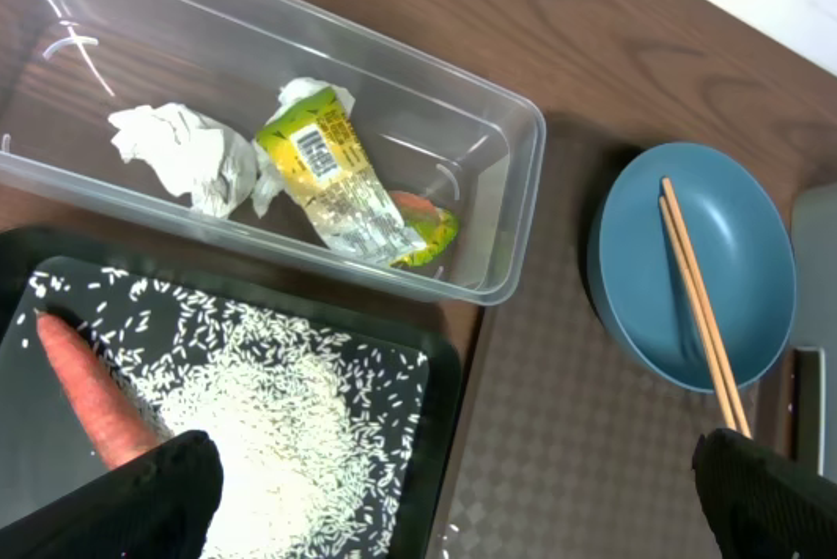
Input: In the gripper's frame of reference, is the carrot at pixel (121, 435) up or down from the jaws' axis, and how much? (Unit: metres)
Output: 0.128 metres down
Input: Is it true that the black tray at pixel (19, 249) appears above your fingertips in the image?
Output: yes
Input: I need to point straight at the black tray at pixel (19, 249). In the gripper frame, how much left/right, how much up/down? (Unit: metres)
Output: 0.251 metres to the left / 0.042 metres down
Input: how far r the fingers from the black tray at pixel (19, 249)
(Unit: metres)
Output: 0.323 metres
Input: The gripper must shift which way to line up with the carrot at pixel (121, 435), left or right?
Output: left
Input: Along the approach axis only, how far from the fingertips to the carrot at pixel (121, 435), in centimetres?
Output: 14.0 centimetres
